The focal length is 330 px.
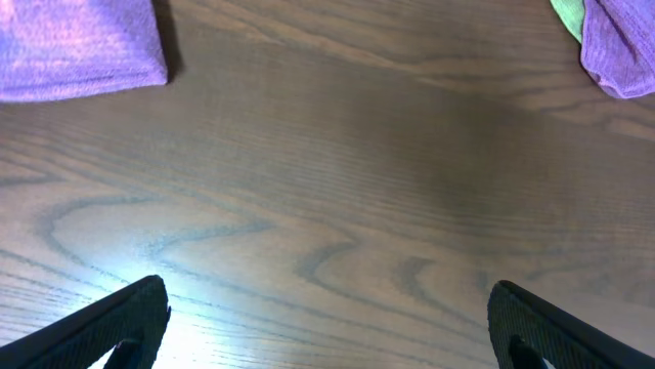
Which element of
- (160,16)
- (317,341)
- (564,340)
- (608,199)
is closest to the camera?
(564,340)

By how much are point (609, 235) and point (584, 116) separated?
0.130 m

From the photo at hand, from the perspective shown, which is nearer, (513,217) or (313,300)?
(313,300)

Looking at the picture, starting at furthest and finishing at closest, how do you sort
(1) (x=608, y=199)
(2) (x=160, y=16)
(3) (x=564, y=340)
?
(1) (x=608, y=199), (2) (x=160, y=16), (3) (x=564, y=340)

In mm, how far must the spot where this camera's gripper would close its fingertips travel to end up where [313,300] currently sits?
222

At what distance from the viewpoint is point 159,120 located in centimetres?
31.3

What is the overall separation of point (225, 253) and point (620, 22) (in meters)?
0.474

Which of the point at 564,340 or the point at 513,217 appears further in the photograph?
the point at 513,217

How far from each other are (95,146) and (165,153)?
0.206 feet

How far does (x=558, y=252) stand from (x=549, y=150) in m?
0.107

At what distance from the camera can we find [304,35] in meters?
0.341

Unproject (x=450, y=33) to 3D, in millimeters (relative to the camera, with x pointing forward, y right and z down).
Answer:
(360, 138, -163)

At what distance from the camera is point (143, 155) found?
1.007 feet

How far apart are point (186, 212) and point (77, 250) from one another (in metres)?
0.098

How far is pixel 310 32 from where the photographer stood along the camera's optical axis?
0.342 meters

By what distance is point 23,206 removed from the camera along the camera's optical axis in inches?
11.41

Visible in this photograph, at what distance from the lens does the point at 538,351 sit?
0.242ft

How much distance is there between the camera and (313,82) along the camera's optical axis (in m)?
0.335

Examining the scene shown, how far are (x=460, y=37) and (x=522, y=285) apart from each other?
0.877 ft

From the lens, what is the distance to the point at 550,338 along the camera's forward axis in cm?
7.0

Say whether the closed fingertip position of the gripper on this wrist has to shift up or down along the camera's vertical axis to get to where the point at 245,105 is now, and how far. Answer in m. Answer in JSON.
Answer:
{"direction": "up", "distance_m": 0.111}

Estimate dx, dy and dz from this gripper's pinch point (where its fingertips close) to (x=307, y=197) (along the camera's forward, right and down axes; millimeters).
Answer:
(223, -16, -21)

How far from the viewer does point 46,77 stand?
28.8 cm

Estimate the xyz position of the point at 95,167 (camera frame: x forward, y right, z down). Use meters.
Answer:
(0.301, -0.209, -0.014)

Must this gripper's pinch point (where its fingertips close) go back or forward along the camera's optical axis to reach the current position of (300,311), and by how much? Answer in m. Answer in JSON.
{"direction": "forward", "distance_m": 0.207}

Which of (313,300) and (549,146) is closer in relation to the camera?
(313,300)

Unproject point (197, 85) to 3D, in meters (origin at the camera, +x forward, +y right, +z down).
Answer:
(0.322, -0.124, -0.094)
